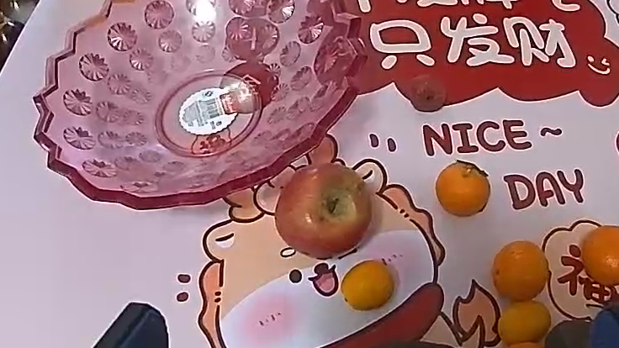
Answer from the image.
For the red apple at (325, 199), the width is 2.5 inches.
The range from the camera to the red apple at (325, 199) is 13.1 inches.
